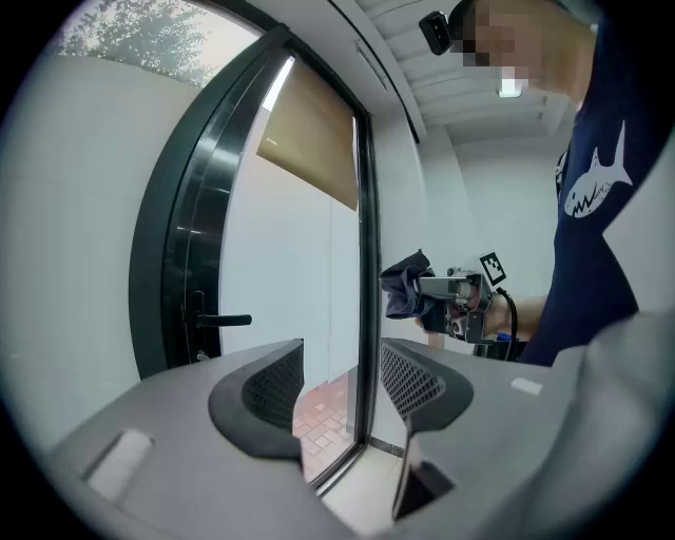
the spot at column 382, row 297 depth (from camera): 92.3 cm
the handle at column 220, row 319–the cloth at column 404, row 290 distance: 35.3 cm
the spot at column 364, row 246–the spot at column 457, row 334 distance: 71.8 cm
the handle at column 220, row 319 depth from viewpoint: 27.9 cm
